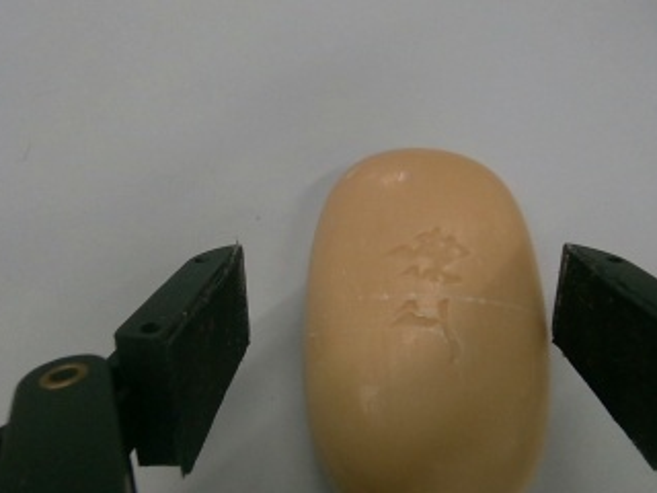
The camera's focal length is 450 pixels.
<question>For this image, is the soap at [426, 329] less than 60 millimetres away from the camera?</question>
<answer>Nope</answer>
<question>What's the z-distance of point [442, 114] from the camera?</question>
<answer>150 millimetres.</answer>
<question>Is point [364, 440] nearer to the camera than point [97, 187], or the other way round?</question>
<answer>Should be point [364, 440].</answer>
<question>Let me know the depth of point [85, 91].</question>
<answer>160 millimetres, roughly.</answer>
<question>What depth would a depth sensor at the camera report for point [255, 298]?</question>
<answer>Maybe 126 millimetres.</answer>
